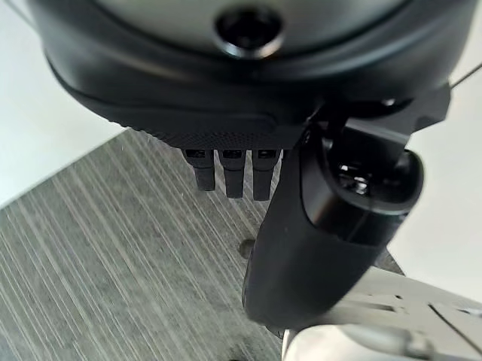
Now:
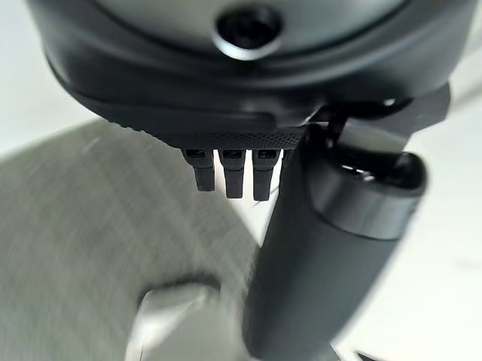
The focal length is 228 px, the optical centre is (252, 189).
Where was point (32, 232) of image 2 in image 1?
[163, 181]
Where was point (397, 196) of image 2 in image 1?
moved
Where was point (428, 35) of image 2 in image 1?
on the gripper
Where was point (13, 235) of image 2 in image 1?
[151, 183]
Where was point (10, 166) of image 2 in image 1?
hidden
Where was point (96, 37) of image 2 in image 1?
on the gripper
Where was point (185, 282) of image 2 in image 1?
hidden
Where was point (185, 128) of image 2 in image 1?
on the gripper
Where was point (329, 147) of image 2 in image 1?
on the gripper
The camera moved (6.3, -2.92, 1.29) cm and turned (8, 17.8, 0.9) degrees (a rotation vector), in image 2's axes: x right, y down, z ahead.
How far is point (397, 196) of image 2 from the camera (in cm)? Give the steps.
In image 1: it moved, so can't triangulate
Depth ≈ 5.6 cm
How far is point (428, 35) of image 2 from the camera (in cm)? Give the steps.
In image 1: it moves with the camera, so can't triangulate
Depth ≈ 4.0 cm
